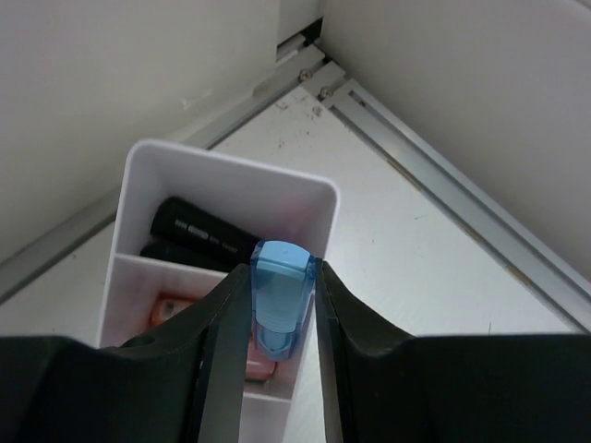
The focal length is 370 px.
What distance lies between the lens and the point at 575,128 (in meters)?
0.269

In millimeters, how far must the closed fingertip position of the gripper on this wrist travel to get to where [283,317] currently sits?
25

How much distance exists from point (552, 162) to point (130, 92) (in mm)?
331

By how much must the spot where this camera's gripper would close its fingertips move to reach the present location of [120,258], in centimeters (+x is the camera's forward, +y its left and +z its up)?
(1.8, 7.6, 0.3)

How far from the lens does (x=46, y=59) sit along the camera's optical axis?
0.612 feet

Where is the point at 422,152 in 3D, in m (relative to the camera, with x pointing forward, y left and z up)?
(0.366, -0.126, 0.072)

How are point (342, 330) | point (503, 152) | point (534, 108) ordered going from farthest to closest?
point (503, 152), point (534, 108), point (342, 330)

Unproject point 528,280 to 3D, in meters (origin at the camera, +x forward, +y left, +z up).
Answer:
(0.322, -0.206, -0.050)

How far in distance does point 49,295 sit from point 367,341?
0.275 metres

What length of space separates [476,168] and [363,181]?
121 mm

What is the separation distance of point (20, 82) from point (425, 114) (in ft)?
1.061

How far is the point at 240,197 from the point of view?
198 mm

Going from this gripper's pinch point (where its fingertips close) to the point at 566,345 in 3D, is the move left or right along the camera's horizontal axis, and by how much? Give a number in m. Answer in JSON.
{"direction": "right", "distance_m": 0.030}

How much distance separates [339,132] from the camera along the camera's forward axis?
345 millimetres

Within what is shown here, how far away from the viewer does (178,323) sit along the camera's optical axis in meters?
0.087

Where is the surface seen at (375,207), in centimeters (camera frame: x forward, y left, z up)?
(32.1, -6.9, 1.5)

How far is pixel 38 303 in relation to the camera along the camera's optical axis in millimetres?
261

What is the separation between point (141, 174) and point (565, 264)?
1.212 feet

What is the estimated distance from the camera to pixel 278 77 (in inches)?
14.65

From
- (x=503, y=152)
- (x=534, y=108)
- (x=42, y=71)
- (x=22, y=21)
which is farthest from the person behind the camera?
(x=503, y=152)

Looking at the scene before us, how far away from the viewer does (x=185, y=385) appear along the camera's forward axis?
6.4 centimetres

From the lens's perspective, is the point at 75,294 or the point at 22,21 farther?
the point at 75,294

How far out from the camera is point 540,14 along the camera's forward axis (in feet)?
0.792

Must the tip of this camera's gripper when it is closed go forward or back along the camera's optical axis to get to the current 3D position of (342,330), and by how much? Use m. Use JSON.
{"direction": "back", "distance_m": 0.068}

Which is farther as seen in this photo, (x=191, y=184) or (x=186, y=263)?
(x=186, y=263)

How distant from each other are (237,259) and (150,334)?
0.159 meters

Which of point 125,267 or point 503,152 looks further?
point 503,152
